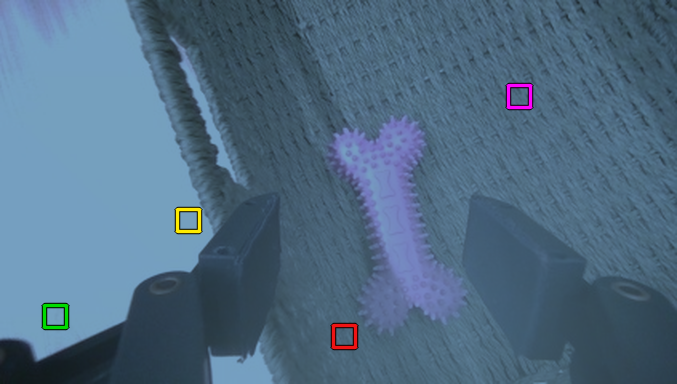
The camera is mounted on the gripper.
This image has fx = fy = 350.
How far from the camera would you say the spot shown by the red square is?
Approximately 21.2 cm.
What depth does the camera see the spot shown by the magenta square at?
That's 22.0 cm.
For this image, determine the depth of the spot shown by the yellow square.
The spot shown by the yellow square sits about 23.9 cm away.
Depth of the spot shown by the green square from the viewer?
The depth is 24.1 cm.
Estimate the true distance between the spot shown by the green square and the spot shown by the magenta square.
They're about 34.6 cm apart.
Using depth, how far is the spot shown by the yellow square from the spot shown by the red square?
That's roughly 13.0 cm.
